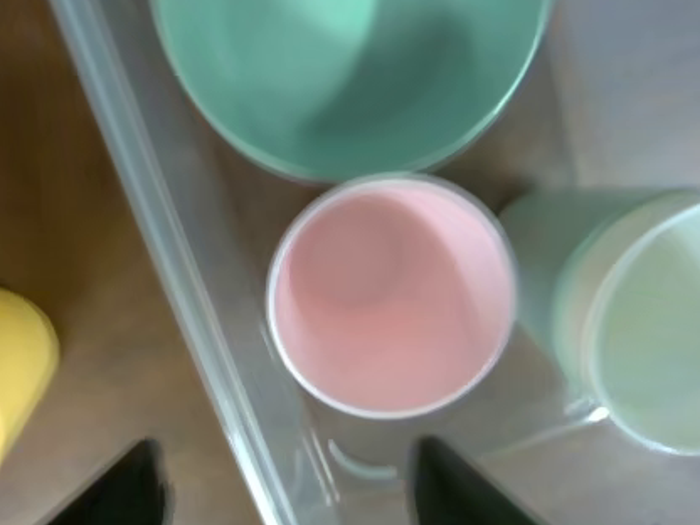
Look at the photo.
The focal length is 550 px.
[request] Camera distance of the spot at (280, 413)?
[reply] Around 27.1cm.
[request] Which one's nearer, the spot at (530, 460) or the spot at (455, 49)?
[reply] The spot at (455, 49) is nearer.
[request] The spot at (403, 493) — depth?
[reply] It's 28.8cm away.
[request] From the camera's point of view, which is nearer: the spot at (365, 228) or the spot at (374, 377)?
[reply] Should be the spot at (374, 377).
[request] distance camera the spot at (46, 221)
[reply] 23.8cm from the camera.
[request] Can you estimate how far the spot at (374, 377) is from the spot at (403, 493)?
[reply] Around 12.7cm.
